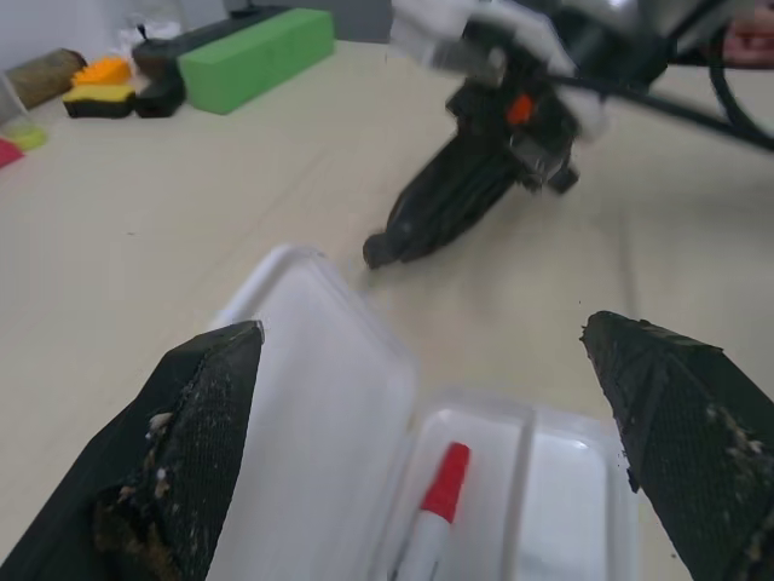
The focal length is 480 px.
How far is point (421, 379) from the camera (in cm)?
23.2
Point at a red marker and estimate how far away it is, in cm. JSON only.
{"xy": [444, 487], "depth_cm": 18.4}
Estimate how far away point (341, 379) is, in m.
0.18
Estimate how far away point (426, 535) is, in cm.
17.2
